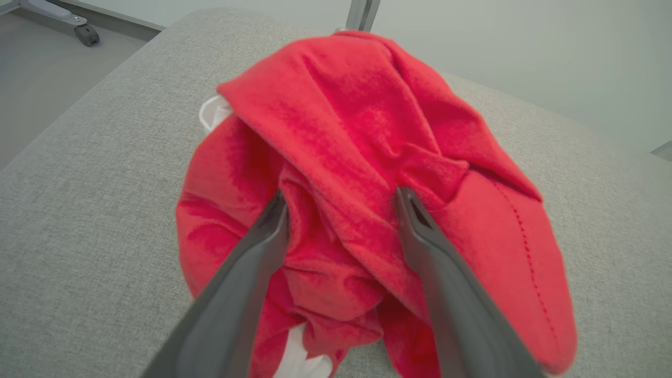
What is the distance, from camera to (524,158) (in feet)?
0.91

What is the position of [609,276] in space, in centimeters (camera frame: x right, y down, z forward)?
(24.4, 8.6, 21.3)

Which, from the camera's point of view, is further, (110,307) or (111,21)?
(111,21)

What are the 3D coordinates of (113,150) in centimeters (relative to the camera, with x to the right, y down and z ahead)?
(-16.9, -2.2, 19.0)

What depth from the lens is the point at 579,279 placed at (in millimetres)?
204

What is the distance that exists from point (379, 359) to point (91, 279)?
180mm

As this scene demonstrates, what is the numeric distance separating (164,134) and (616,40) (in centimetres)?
85.9

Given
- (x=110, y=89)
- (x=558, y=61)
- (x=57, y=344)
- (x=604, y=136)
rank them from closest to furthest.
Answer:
(x=57, y=344) < (x=110, y=89) < (x=604, y=136) < (x=558, y=61)

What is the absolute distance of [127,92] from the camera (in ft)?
0.75

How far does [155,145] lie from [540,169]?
37.2 centimetres

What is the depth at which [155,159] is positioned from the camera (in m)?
0.19

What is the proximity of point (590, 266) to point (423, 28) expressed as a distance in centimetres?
56.7

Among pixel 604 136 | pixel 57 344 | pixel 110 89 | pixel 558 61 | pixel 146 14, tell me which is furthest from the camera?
pixel 146 14

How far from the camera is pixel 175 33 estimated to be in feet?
0.98

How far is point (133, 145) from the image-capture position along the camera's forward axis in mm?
195

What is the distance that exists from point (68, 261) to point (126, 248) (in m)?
0.03

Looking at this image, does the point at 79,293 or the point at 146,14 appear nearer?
the point at 79,293

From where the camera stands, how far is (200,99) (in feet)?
0.76

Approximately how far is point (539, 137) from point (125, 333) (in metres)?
0.44

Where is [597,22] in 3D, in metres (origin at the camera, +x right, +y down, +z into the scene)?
(0.554, -0.333, 0.503)

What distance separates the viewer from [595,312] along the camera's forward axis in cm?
19.3

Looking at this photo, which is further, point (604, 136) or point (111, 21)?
point (111, 21)

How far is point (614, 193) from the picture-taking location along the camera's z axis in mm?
288
